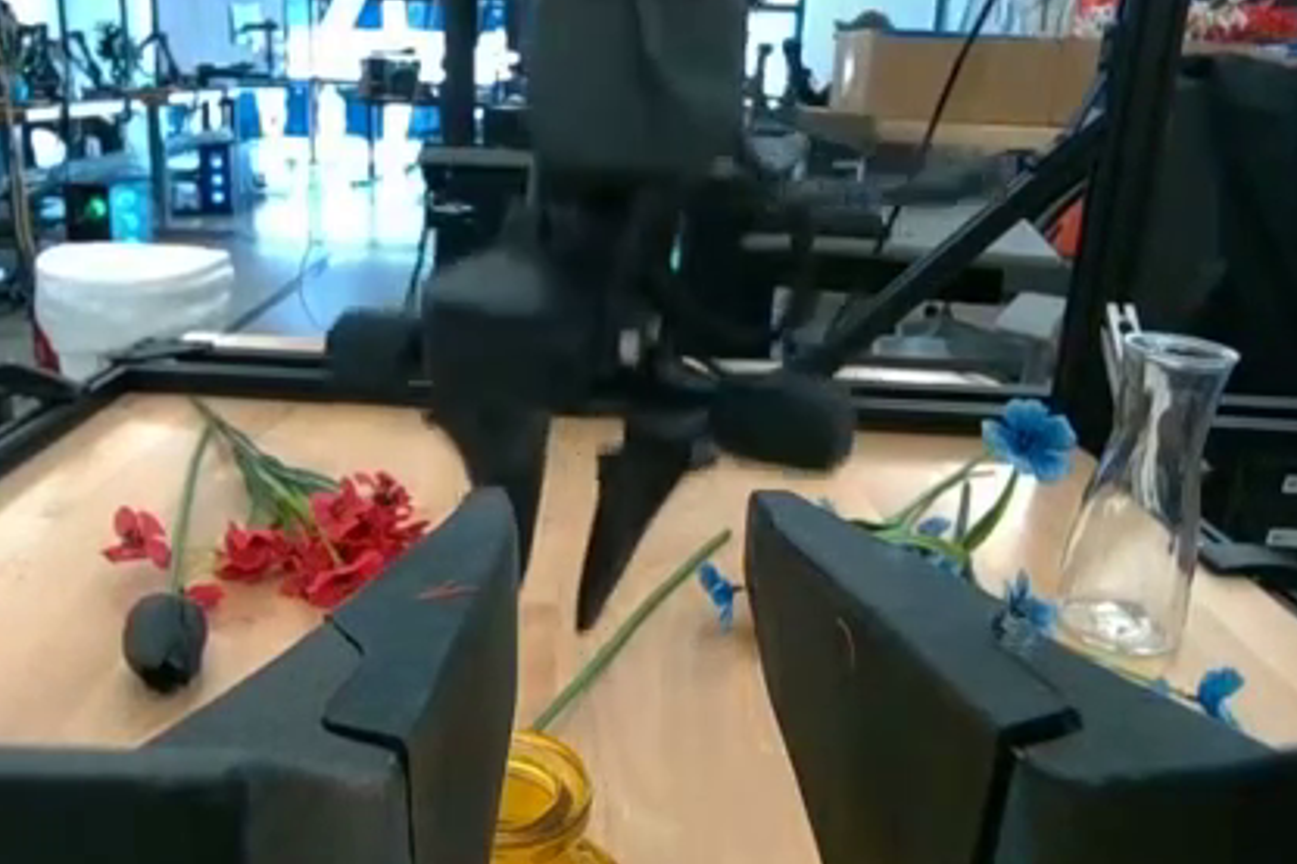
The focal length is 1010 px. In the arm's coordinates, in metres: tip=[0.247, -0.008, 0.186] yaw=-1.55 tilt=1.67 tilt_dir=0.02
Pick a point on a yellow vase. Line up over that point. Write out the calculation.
Yellow vase: pixel (550, 853)
Going straight down, the gripper lands: below the picture
Offset right in the picture ~ -0.006 m
Offset up in the picture ~ 0.055 m
Picture right, in the arm's axes = (cos(yaw), sin(yaw)) = (cos(-1.55), sin(-1.55)) = (0.021, -1.000)
Picture up, in the arm's axes = (-sin(yaw), cos(yaw)) = (1.000, 0.021)
Move = offset right * picture right + offset up * picture up = -0.006 * (0.021, -1.000) + 0.055 * (1.000, 0.021) = (0.055, 0.007) m
Target = tip + move = (0.247, -0.008) + (0.055, 0.007) = (0.302, -0.001) m
Distance to move = sqrt(0.055**2 + 0.007**2) = 0.055 m
Already lined up (within 0.02 m)? 0.055 >= 0.02, so no
